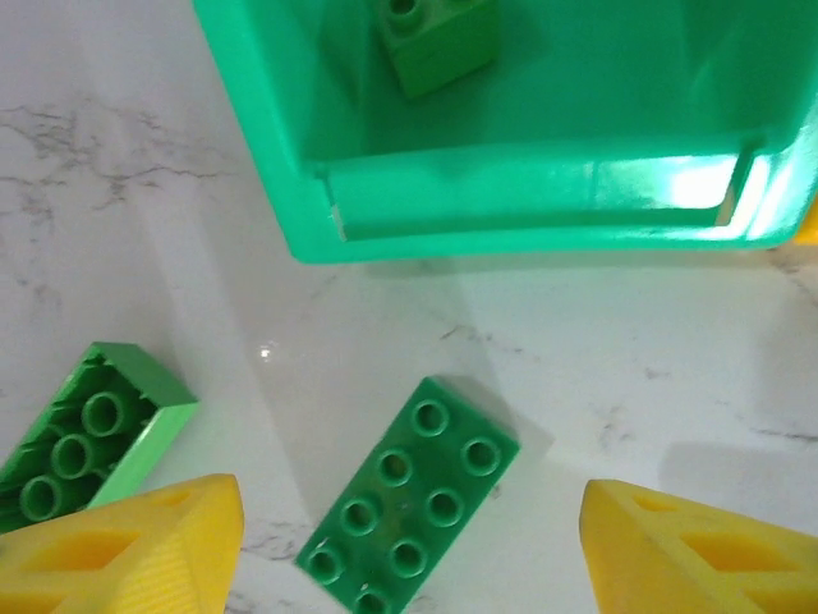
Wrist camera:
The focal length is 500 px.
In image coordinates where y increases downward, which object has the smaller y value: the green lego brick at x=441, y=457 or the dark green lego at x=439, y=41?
the dark green lego
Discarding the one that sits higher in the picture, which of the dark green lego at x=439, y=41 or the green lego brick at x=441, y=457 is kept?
the green lego brick
